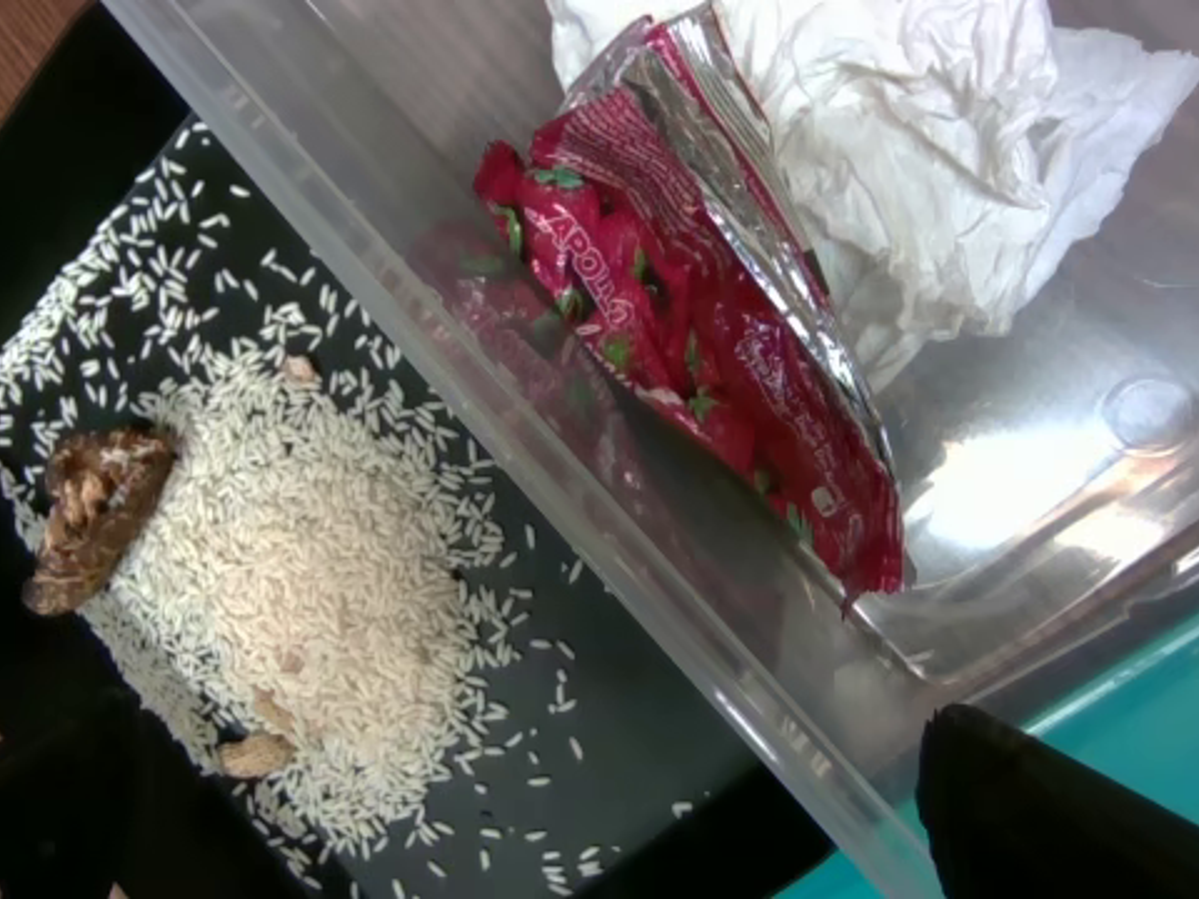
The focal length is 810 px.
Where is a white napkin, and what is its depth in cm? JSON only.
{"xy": [965, 116], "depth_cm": 15.9}
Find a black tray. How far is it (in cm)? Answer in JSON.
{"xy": [98, 113], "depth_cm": 22.2}
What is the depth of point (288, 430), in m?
0.241
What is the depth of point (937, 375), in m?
0.195
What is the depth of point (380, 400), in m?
0.234
